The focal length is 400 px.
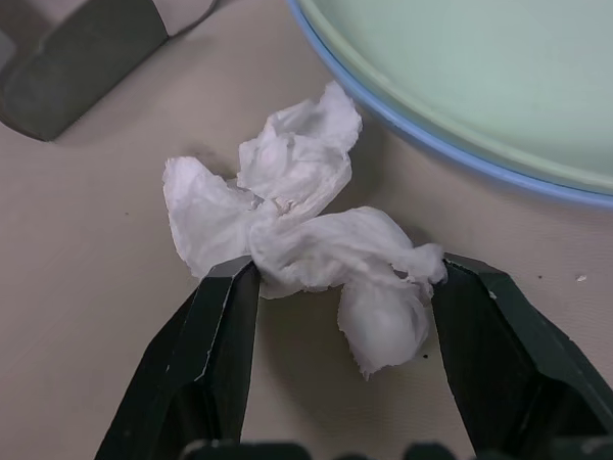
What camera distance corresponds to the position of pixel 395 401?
9.9 cm

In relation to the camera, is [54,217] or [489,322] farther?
[54,217]

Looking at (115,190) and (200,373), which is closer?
(200,373)

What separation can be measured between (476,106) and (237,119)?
0.072m

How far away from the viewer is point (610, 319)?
0.104m

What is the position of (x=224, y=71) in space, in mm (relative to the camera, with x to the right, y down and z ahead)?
(-28, -54, 135)

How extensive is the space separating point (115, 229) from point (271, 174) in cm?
5.3

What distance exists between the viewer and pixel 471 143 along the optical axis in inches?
3.81

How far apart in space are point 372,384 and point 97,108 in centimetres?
12.4

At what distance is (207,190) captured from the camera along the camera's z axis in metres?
0.105

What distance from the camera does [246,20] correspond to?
5.52 inches

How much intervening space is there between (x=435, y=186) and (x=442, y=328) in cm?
4.4

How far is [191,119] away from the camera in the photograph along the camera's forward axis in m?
0.131

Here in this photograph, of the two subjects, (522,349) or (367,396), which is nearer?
(522,349)

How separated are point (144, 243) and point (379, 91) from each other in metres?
0.080

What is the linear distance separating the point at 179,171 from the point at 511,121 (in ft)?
0.305

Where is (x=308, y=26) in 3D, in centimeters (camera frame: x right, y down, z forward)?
(0.0, -6.2, 12.2)

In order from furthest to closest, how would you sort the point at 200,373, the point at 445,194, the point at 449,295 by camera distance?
the point at 445,194, the point at 449,295, the point at 200,373

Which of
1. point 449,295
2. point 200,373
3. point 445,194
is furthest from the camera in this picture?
point 445,194

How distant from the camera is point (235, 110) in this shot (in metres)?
0.131

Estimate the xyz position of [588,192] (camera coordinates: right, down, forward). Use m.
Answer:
(0.067, -0.009, 0.096)

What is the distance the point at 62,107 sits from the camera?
0.423 feet

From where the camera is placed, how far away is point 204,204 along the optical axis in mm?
104
